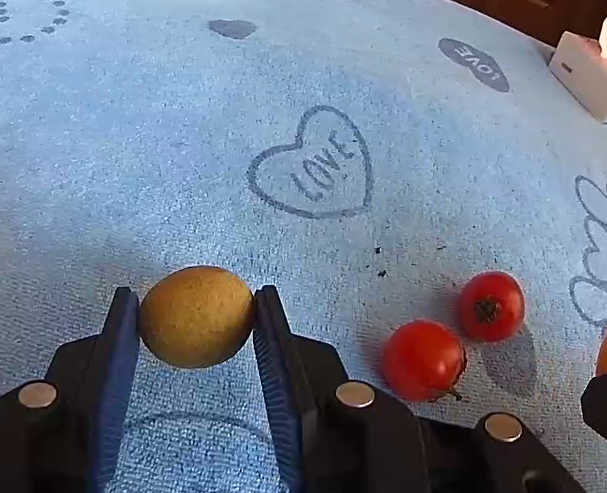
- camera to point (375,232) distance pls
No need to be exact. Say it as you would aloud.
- Twenty-two centimetres.
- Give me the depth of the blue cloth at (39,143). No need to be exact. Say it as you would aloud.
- Eighteen centimetres.
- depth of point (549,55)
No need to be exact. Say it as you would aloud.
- Forty-seven centimetres.
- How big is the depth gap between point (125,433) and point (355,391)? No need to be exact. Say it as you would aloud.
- Four centimetres.
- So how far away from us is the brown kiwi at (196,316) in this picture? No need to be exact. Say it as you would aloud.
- Eleven centimetres.
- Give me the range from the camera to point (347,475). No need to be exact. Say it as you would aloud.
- Eight centimetres.
